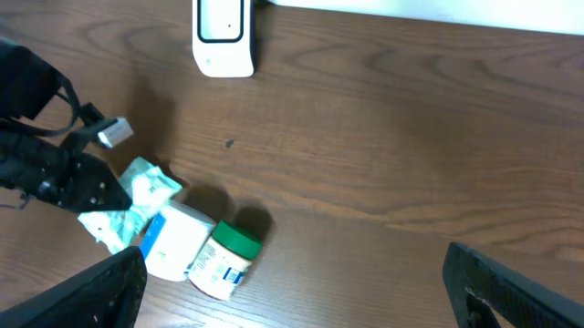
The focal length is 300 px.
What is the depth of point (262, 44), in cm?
51.0
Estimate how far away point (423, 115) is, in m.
0.455
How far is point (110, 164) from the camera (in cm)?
48.0
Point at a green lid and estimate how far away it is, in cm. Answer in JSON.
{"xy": [238, 240], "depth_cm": 37.5}
